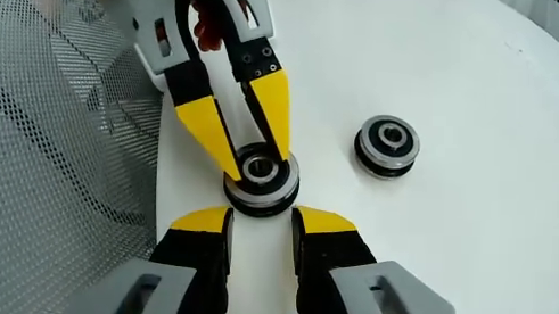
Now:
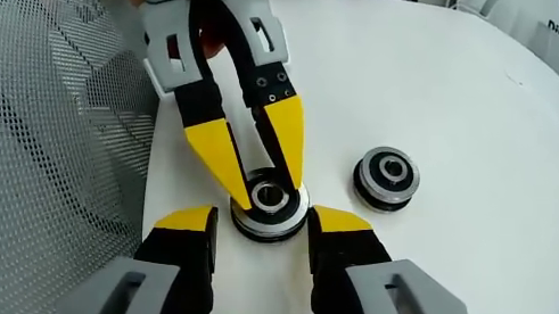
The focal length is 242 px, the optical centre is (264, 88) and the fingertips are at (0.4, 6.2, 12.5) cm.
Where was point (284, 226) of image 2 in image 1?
[275, 196]
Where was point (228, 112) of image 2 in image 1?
[217, 89]
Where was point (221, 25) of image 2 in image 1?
[207, 5]
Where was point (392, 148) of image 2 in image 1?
[390, 116]
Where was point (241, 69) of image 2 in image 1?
[229, 47]
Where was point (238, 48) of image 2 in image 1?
[225, 26]
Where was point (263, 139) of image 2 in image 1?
[254, 114]
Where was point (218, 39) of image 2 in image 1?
[205, 20]
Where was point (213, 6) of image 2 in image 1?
out of view
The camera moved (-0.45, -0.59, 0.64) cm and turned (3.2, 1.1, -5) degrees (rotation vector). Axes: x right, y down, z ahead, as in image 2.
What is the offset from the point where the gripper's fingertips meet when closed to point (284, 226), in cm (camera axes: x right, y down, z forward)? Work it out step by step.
In image 1: (275, 196)
Lens distortion: too large to triangulate
Estimated depth ~ 10.6 cm
Right of the camera ~ 1.0 cm
Down from the camera ~ 6.9 cm
From the fingertips = (right, down, depth) - fingertips = (1.0, 6.9, 10.6) - (0.4, 6.2, 12.5) = (0.6, 0.7, -1.9) cm
Is that point where the fingertips would close? yes
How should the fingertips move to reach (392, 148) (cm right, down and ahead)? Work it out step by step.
In image 1: (390, 116)
Lens distortion: too large to triangulate
Estimated depth ~ 13.9 cm
Right of the camera ~ 8.4 cm
Down from the camera ~ 3.9 cm
From the fingertips = (right, down, depth) - fingertips = (8.4, 3.9, 13.9) - (0.4, 6.2, 12.5) = (8.0, -2.3, 1.4) cm
Is that point where the fingertips would close? no
